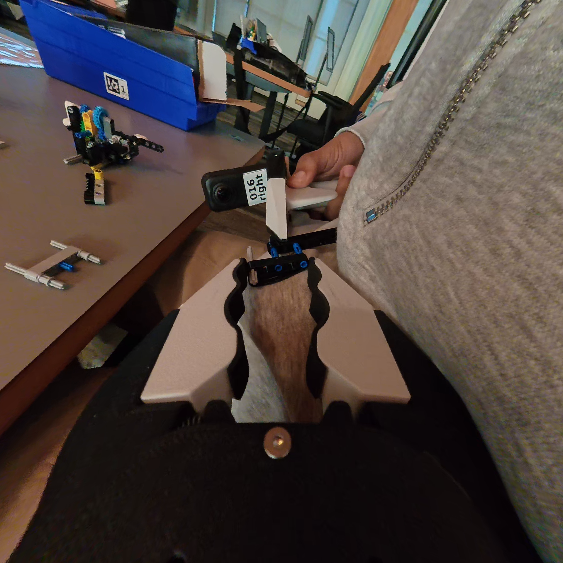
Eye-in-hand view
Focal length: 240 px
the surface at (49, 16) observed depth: 38cm
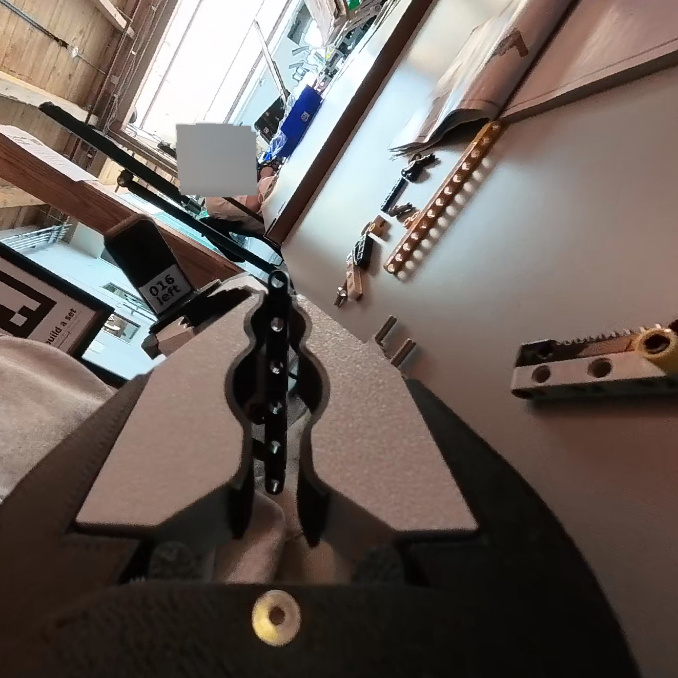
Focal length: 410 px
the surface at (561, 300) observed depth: 15cm
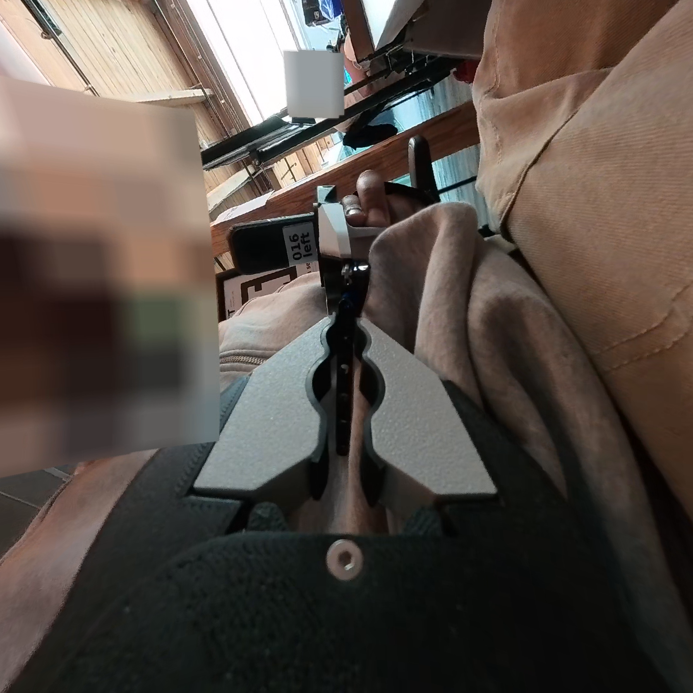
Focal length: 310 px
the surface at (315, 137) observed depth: 82cm
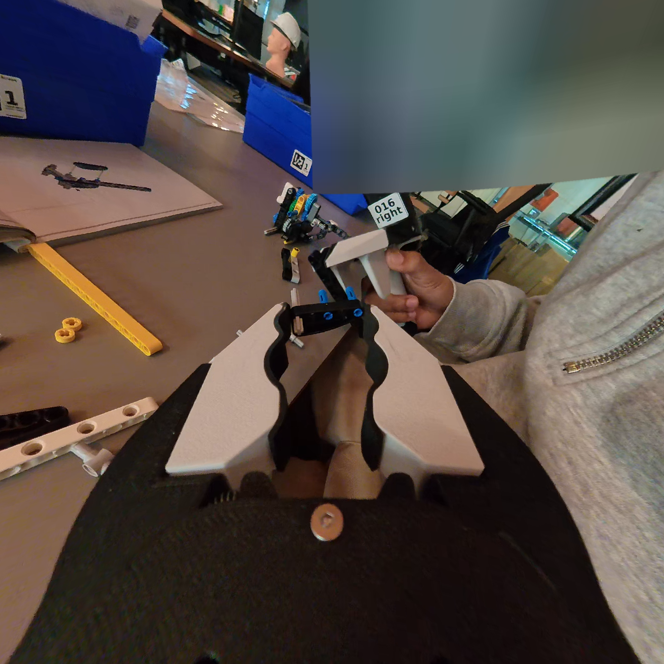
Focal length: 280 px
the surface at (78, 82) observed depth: 25cm
